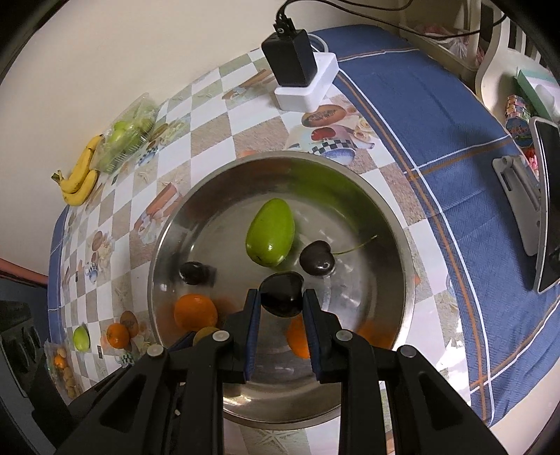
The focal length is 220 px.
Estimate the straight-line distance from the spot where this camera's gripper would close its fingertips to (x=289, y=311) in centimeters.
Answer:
1.1

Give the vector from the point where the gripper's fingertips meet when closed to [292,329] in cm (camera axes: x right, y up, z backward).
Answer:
(0.9, -2.7, -1.7)

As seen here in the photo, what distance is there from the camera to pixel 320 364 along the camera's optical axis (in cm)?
6.9

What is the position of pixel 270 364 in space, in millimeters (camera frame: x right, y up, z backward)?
(-7, -109, -167)

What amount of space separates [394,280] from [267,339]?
115mm

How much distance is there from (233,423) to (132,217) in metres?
0.314

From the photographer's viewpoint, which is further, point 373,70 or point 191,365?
point 373,70

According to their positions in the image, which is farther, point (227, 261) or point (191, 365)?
point (227, 261)

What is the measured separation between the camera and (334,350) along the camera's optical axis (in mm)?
75

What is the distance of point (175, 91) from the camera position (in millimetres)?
359

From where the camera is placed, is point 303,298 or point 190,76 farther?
point 190,76

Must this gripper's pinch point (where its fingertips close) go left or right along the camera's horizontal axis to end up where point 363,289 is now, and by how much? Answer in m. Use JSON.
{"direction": "right", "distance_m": 0.066}

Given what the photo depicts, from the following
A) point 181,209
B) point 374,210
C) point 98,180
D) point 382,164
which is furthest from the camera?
point 98,180

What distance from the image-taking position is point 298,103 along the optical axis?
21.4 cm

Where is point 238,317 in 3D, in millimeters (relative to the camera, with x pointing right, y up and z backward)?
(-19, -36, -95)

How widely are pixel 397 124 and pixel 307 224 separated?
154 millimetres

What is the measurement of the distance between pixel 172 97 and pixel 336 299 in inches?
19.90

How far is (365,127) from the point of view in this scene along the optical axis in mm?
194

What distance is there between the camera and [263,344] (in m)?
0.174

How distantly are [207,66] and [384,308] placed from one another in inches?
20.30

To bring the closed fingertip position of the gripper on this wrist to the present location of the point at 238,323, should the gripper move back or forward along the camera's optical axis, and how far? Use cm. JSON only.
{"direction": "back", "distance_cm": 3.9}

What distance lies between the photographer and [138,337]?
0.728 feet

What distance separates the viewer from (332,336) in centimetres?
7.9

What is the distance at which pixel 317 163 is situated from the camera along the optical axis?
0.166m

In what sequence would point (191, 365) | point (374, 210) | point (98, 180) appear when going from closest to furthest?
point (191, 365), point (374, 210), point (98, 180)

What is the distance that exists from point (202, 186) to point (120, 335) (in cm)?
22.6

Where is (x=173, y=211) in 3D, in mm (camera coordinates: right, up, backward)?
(-110, 31, -205)
